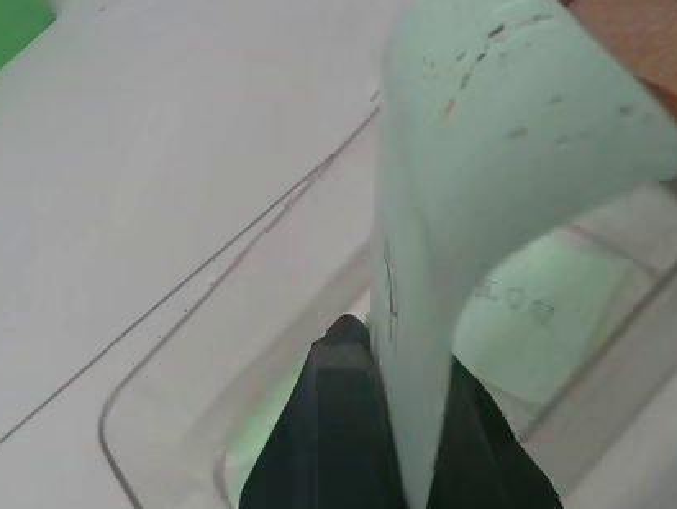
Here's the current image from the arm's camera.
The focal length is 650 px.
In camera coordinates, the surface at column 0, row 36 has a depth of 0.478 m.
The range offset of the surface at column 28, row 41 beyond the surface at column 274, row 343 is 0.261 m.
Of the pair the surface at column 458, row 378 and the surface at column 623, row 298, the one farther out is the surface at column 623, row 298.
